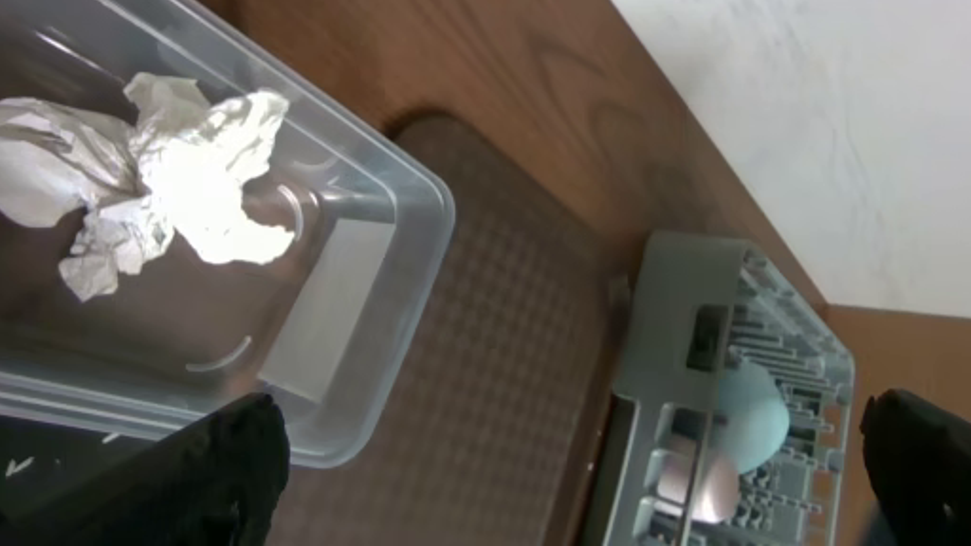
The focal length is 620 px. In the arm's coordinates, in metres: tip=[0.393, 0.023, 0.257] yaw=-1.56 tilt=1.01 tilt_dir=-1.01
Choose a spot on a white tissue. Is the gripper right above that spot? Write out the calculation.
White tissue: pixel (55, 158)
Where the gripper would land: (56, 283)
Offset right in the picture ~ -0.009 m
Offset up in the picture ~ 0.049 m
Picture right, in the arm's axes = (cos(yaw), sin(yaw)) = (cos(-1.56), sin(-1.56)) = (0.011, -1.000)
Picture up, in the arm's axes = (-sin(yaw), cos(yaw)) = (1.000, 0.011)
Move = offset right * picture right + offset up * picture up = -0.009 * (0.011, -1.000) + 0.049 * (1.000, 0.011) = (0.049, 0.010) m
Target = tip + move = (0.393, 0.023) + (0.049, 0.010) = (0.442, 0.033) m
Distance to move = sqrt(0.049**2 + 0.010**2) = 0.050 m
Lined up (within 0.02 m)? 0.050 >= 0.02, so no
